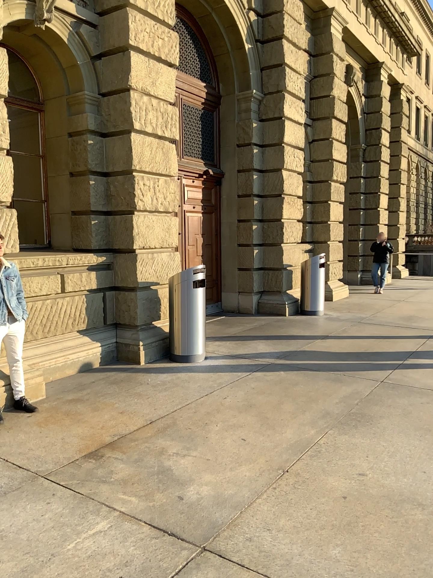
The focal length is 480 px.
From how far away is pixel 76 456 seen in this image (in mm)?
3592

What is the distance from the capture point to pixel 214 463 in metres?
3.49

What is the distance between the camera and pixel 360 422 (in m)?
4.12

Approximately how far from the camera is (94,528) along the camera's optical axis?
2.73 metres

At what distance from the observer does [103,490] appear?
3127 mm

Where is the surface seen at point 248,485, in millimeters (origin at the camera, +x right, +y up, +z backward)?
(216, -1346, -3182)

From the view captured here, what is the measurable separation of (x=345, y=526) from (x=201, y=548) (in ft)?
2.79

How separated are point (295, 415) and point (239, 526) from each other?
1.70m

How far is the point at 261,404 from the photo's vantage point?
182 inches

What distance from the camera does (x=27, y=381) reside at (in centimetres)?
478

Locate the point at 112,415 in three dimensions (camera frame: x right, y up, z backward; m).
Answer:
(-0.95, -1.23, -4.44)

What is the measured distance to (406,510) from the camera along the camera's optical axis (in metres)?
2.91

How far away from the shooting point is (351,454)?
3586mm

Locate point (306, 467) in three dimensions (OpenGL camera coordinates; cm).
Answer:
(65, -132, -341)

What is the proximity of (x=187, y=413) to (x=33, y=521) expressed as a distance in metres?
1.86
